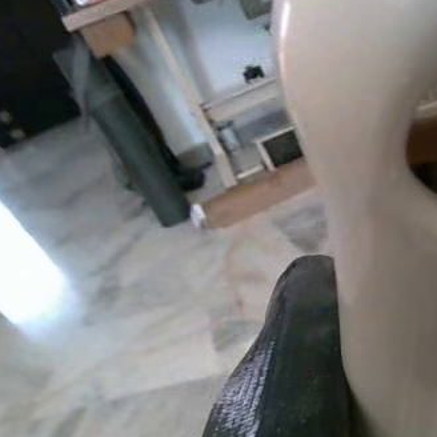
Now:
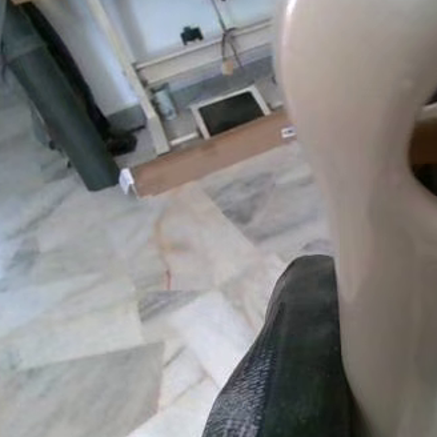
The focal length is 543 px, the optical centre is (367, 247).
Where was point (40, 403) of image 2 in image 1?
[125, 432]
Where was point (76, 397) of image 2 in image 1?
[158, 427]
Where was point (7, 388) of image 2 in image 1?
[94, 418]
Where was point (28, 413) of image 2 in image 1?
out of view
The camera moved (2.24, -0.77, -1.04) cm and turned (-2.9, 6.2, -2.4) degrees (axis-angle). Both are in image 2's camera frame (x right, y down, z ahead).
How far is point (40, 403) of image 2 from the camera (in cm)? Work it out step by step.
Same point in image 1: (125, 432)
Lens distortion: small
Corrected for the turn = (125, 432) rotated by (2.9, -6.2, 2.4) degrees = (48, 400)
Parallax in x = 48 - 40 = 8 px, too small to triangulate
Depth: about 111.3 cm
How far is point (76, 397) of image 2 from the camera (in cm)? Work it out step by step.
Same point in image 1: (158, 427)
Lens distortion: small
Corrected for the turn = (158, 427) rotated by (2.9, -6.2, 2.4) degrees = (84, 395)
Parallax in x = 84 - 76 = 8 px, too small to triangulate
Depth: about 110.3 cm
